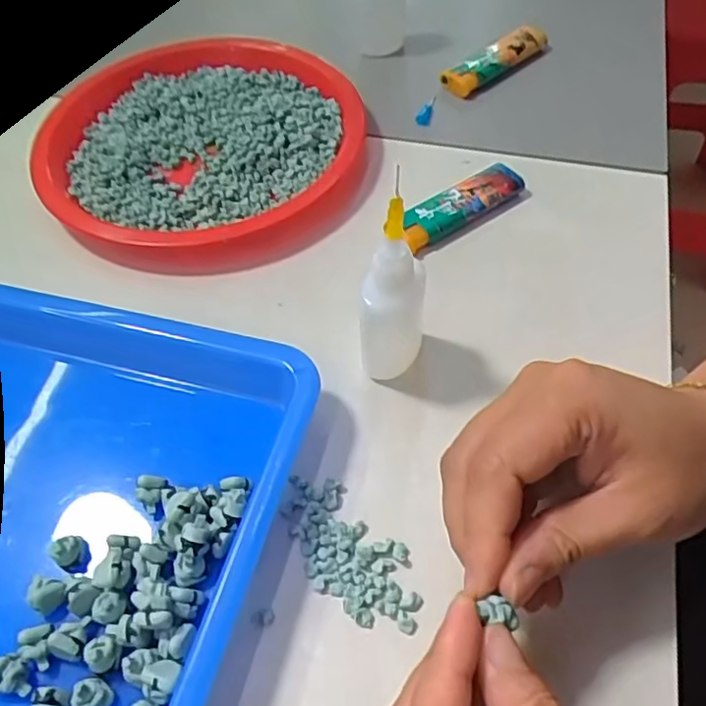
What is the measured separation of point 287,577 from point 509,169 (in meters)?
0.235

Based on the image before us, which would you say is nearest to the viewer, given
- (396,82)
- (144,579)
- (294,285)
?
(144,579)

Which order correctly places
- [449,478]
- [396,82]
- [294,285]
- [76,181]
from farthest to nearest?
[396,82], [76,181], [294,285], [449,478]

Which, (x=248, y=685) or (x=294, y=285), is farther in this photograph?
(x=294, y=285)

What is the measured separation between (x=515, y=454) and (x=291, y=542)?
0.099m

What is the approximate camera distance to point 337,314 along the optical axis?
0.305m

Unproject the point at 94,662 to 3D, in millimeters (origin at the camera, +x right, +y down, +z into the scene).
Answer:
(-85, 101, 210)

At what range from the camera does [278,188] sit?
0.353 m

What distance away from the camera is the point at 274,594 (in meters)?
0.232

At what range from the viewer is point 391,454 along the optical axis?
26.3cm

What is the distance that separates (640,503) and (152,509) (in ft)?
0.563

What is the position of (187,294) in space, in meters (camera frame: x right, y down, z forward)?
(-0.082, -0.029, 0.318)

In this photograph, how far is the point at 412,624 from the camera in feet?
0.729

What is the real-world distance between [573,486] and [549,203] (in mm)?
196

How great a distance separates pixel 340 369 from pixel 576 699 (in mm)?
153

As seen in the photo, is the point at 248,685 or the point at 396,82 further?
the point at 396,82

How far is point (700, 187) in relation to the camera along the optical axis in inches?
58.86

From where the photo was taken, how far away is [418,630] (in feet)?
0.728

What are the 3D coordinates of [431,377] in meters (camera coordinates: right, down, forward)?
(0.035, 0.011, 0.284)

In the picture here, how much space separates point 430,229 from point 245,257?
0.094m

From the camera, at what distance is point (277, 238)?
1.052 feet

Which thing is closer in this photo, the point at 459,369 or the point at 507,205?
the point at 459,369

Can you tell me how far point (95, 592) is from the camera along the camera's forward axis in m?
0.222
